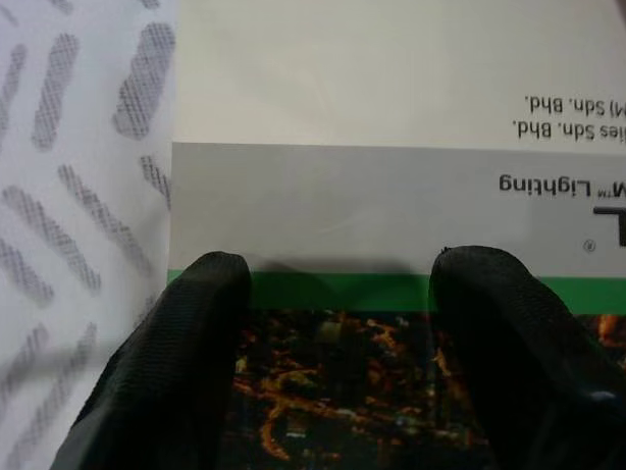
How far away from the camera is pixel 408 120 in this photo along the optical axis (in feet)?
0.36

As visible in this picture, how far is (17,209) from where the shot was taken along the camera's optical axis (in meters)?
0.11

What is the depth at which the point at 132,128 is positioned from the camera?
11.3 centimetres

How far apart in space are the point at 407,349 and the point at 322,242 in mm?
34

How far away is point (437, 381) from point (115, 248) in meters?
0.09

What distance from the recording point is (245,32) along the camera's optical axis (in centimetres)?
11.2

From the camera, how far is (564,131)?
0.11 metres

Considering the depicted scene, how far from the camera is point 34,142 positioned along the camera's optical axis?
11.7cm

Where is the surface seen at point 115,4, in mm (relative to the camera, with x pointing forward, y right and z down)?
(119, -57, -67)

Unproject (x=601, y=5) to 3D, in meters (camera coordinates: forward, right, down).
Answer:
(0.113, 0.080, -0.064)

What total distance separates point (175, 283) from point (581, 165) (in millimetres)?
105

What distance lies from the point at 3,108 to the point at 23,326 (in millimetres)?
63

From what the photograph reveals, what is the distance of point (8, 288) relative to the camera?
0.11 metres

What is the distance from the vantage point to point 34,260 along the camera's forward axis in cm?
11.1

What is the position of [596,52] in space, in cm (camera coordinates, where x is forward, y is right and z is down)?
(11.0, 7.7, -5.0)

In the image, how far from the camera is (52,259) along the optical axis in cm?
11.1

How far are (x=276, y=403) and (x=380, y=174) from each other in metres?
0.07
